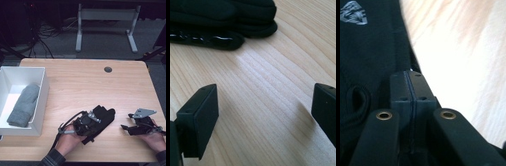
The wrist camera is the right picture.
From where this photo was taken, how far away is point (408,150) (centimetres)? About 9.0 centimetres
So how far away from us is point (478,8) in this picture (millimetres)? About 164 millimetres
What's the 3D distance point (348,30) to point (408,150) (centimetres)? About 7.8 centimetres
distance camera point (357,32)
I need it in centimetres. About 11.1 centimetres
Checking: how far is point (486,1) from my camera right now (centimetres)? About 16.9 centimetres
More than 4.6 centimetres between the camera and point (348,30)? Yes
